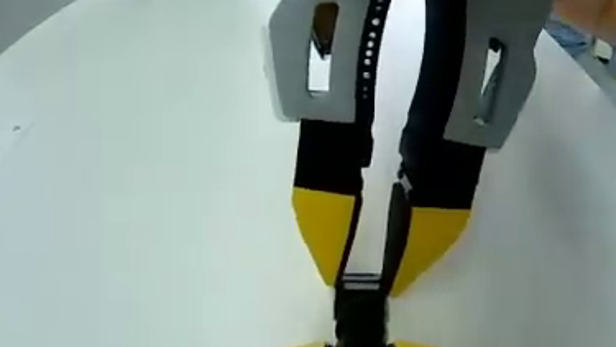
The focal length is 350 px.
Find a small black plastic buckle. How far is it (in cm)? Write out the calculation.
Position in the image: (360, 295)
Opposite edges: (335, 319), (386, 319)
Apparent size = 386 − 335 = 51 px
Physical size ≈ 2.0 cm
Depth = focal length × physical size ÷ apparent size = 350 × 2.0 ÷ 51 = 13.7 cm
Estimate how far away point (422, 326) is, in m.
0.13
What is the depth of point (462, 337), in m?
0.12
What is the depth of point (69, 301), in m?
0.13
